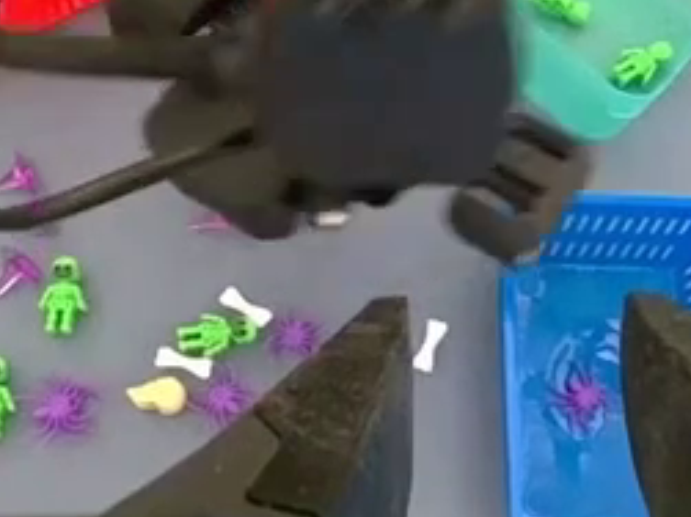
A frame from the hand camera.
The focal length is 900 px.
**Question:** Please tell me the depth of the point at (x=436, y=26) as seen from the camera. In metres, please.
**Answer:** 0.184

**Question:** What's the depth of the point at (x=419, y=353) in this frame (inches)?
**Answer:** 16.6

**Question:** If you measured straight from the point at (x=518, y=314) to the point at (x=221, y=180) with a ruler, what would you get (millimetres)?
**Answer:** 211

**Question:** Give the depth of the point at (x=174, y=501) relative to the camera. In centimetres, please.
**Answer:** 6.3

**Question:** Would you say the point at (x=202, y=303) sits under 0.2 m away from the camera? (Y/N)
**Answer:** N

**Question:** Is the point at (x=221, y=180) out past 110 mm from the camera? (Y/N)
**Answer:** Y

